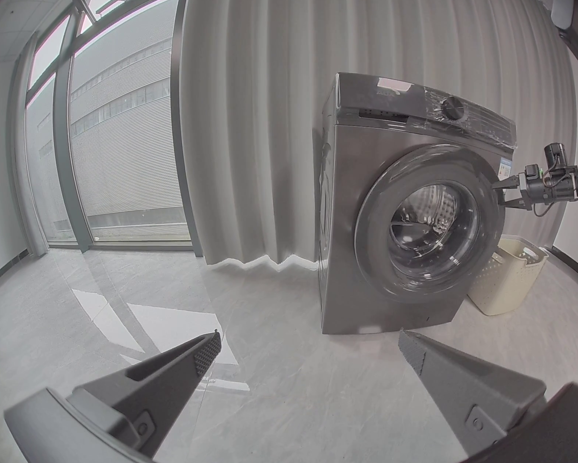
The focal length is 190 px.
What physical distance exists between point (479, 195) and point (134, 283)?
1725 mm

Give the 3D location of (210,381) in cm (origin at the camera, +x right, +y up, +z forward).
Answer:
(-27.7, -50.2, 51.3)

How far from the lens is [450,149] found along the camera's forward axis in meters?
0.363

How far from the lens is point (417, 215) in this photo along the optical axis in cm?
49.5

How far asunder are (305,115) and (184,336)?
1110 millimetres

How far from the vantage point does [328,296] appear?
583mm

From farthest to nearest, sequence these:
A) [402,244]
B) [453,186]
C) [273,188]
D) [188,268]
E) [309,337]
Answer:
[188,268] > [273,188] > [309,337] > [402,244] > [453,186]

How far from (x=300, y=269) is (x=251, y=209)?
444 millimetres

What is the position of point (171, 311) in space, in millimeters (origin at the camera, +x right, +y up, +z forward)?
(-579, -384, 812)

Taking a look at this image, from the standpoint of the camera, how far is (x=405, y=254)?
55.9cm

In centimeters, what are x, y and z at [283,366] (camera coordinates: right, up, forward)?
(-2.5, -46.7, 57.3)

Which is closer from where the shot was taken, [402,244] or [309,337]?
[402,244]

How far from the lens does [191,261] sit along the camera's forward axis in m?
1.238

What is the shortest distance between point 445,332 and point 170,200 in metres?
1.788

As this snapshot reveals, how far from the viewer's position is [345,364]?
1.836 ft

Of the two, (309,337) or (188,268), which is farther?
(188,268)

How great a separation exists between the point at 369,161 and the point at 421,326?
697 millimetres

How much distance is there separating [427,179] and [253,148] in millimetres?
796

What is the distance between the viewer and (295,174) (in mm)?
964

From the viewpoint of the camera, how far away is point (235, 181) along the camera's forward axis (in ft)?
3.123

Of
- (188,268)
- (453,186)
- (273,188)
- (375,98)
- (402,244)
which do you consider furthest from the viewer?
(188,268)

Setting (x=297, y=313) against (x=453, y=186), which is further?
(x=297, y=313)

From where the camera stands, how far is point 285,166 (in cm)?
94.5
